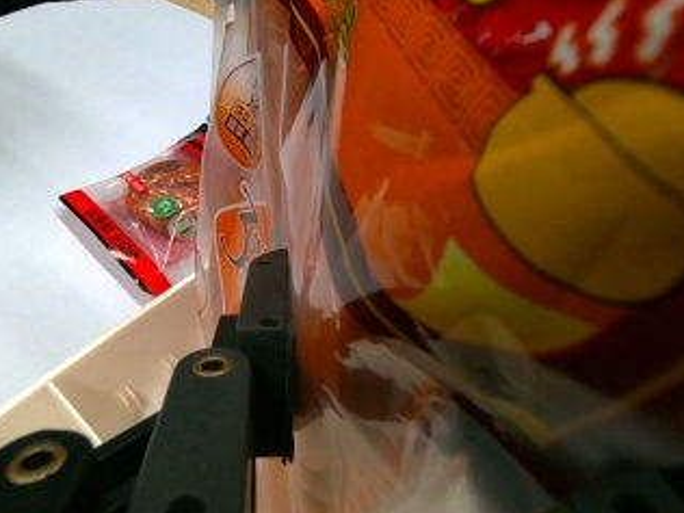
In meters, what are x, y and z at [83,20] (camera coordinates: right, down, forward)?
(-0.283, -0.259, 0.487)

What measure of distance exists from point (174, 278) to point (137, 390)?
0.076m

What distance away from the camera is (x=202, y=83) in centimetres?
42.6

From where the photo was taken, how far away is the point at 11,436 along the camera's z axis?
16.4cm

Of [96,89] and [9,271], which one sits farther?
[96,89]

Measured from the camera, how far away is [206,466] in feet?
0.174

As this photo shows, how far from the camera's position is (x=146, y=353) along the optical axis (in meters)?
0.207

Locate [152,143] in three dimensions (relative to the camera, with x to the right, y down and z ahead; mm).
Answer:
(-150, -89, 360)

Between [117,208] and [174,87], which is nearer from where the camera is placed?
[117,208]

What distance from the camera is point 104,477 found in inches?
2.41

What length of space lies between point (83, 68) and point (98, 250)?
242mm

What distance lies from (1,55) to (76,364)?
0.408 metres

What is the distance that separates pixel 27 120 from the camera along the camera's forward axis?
1.188 ft

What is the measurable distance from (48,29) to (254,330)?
54.9cm

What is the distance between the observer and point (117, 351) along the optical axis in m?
0.193

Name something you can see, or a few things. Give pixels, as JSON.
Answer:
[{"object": "bag", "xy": [511, 213]}]

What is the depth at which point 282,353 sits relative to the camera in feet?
0.262
